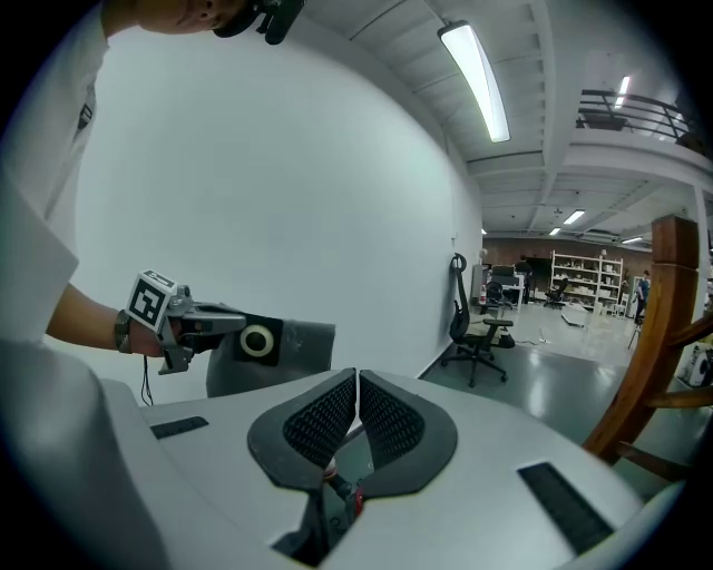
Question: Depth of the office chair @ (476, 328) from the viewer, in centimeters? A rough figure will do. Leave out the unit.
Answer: 125

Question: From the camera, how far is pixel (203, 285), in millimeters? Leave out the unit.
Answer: 357

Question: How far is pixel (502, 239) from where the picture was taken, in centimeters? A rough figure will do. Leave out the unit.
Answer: 476

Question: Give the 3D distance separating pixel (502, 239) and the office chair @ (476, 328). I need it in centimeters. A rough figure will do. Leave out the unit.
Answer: 572

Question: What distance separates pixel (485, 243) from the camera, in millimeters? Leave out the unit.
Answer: 5231

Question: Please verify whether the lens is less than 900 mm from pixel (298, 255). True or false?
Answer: true

